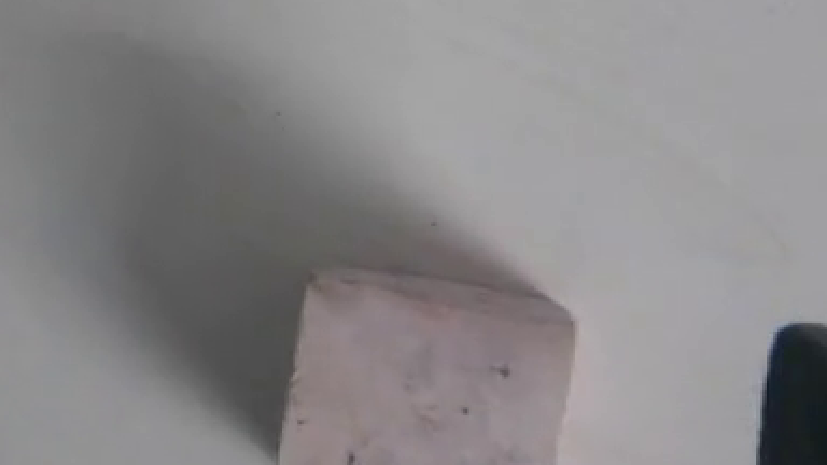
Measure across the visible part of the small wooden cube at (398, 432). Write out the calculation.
Real span: about 3.9 cm
Opposite edges: (287, 414), (555, 458)
Span in pixels = sqrt((555 - 287)^2 + (458 - 414)^2) = 272 px
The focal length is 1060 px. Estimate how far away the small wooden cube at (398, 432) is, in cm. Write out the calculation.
Distance from the camera = focal length * real span / span in pixels = 1060 * 3.9 / 272 = 15.2 cm
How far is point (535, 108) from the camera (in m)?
0.196
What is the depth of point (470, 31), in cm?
20.0
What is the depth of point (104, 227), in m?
0.204
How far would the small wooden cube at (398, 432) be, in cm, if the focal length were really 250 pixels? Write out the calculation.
Distance from the camera = focal length * real span / span in pixels = 250 * 3.9 / 272 = 3.6 cm
